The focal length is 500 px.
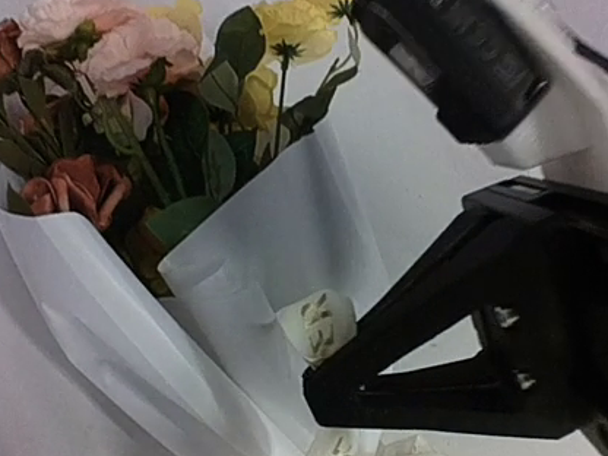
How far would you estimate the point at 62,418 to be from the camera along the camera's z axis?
212 mm

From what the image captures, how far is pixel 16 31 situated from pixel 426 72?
0.771 feet

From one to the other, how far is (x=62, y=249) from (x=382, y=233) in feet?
0.838

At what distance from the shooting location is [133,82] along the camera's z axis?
0.827 feet

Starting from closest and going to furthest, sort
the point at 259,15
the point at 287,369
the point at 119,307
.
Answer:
1. the point at 119,307
2. the point at 287,369
3. the point at 259,15

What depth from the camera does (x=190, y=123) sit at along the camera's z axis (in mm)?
258

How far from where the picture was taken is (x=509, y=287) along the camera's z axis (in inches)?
4.55

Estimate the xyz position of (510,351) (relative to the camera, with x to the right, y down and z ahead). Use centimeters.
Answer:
(5.6, 3.3, 12.4)

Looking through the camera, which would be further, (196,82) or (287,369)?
(196,82)

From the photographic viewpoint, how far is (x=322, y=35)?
300mm

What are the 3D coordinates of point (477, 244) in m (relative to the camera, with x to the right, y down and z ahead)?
(0.046, 0.004, 0.128)

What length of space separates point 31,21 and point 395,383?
23.7 cm

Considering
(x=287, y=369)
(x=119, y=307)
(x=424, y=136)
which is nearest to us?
(x=119, y=307)

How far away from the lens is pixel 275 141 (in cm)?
28.1

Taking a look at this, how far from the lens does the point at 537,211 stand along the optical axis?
123 mm

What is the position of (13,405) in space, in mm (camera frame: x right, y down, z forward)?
(-142, 84, 204)

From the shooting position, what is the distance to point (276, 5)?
0.964 feet

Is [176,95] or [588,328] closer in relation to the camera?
[588,328]

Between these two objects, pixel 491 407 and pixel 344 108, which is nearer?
pixel 491 407

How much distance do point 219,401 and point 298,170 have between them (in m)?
0.095

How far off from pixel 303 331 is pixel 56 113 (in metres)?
0.198

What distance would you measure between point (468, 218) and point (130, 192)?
0.165 m

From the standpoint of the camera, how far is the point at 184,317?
0.666 ft
